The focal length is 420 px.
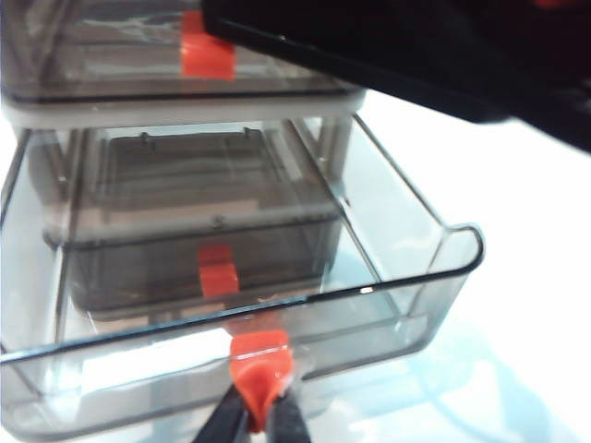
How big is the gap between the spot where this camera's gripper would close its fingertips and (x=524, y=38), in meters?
0.090

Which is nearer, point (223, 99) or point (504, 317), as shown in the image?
point (223, 99)

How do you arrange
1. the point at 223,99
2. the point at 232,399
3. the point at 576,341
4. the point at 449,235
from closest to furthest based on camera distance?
the point at 232,399 → the point at 223,99 → the point at 576,341 → the point at 449,235

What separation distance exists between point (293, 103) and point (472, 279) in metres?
0.153

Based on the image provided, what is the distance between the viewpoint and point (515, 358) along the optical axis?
8.03 inches

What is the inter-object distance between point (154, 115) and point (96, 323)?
0.105m

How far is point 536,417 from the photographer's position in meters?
0.181

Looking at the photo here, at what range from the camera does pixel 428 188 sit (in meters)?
0.315

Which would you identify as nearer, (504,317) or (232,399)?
(232,399)

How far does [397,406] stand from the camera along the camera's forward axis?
0.587ft

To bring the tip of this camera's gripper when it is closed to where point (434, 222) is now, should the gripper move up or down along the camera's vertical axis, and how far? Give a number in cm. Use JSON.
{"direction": "up", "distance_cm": 3.8}

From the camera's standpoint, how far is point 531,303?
234 millimetres

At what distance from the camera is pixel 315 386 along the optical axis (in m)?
0.182

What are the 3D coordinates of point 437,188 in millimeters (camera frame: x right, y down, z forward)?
(101, -26, 316)

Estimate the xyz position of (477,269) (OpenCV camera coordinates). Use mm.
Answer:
(104, 28, 250)

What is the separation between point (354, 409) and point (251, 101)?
13.1cm

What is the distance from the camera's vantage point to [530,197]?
1.048 feet

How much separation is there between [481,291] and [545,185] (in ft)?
0.497

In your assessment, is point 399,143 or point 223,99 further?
point 399,143

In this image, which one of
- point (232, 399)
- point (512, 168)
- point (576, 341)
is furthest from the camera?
point (512, 168)

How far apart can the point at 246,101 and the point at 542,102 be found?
10.2 centimetres

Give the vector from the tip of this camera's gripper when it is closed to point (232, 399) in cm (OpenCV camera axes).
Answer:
(-0.5, -0.2, -1.0)

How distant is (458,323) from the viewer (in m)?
0.217

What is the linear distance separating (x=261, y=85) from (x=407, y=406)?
0.144m

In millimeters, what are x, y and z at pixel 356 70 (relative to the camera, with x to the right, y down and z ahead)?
(14, -39, 107)

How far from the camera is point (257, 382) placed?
0.289ft

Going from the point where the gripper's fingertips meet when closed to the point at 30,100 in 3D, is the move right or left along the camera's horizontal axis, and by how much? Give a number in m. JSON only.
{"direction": "left", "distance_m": 0.081}
